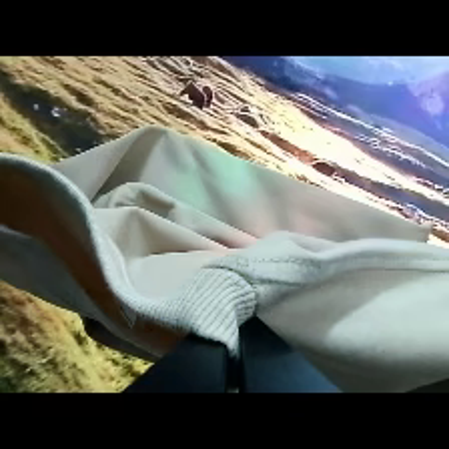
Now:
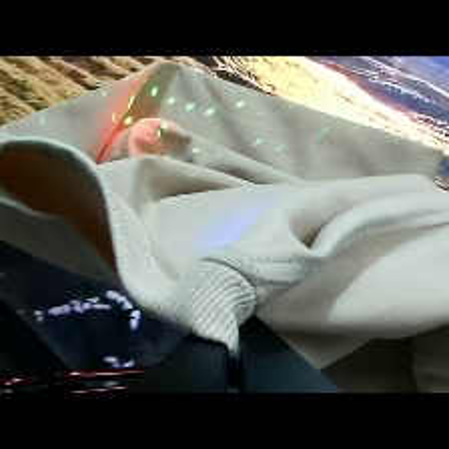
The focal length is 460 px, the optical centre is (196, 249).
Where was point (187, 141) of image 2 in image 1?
[170, 207]
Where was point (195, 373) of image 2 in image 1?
on the gripper
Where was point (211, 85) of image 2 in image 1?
[197, 151]
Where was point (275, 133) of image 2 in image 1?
[258, 201]
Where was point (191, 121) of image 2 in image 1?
[175, 188]
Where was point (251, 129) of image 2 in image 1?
[234, 196]
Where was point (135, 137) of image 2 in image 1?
[118, 200]
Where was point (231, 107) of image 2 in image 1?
[217, 175]
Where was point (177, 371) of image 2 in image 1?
on the gripper
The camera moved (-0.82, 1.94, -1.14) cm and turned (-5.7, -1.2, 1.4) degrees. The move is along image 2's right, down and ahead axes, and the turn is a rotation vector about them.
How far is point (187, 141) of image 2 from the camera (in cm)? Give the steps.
Same point in image 1: (170, 207)
Lens distortion: small
With the camera's turn undone = (170, 207) rotated by (5.7, 1.2, -1.4) degrees = (178, 161)
Disparity in y = 161 - 141 = 20 px
Pixels from centre = 161 - 249 = -88 px
Depth = (focal length * move down - pixels from centre * move ahead) / disparity = (460 * 1.94 - (-88) * (-1.14)) / 20 = (892.4 - 100.32) / 20 = 792.08 / 20 = 39.6 cm
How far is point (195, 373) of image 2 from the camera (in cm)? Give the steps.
Same point in image 1: it moves with the camera, so can't triangulate
Depth ~ 11.0 cm
